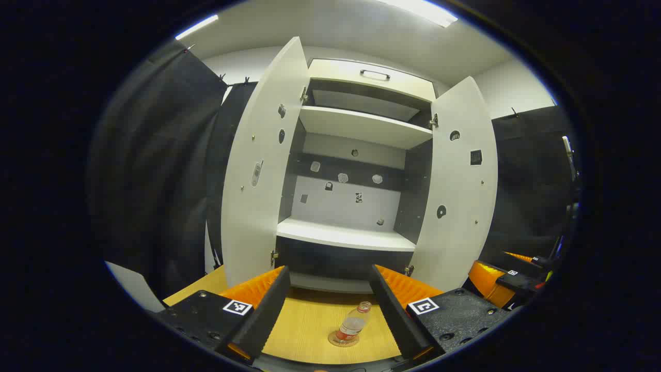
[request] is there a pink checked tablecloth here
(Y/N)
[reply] N
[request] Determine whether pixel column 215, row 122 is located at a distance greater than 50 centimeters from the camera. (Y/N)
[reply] Y
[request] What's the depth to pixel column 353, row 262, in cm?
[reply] 68.1 centimeters
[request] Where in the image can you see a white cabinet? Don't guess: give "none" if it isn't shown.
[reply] column 356, row 170
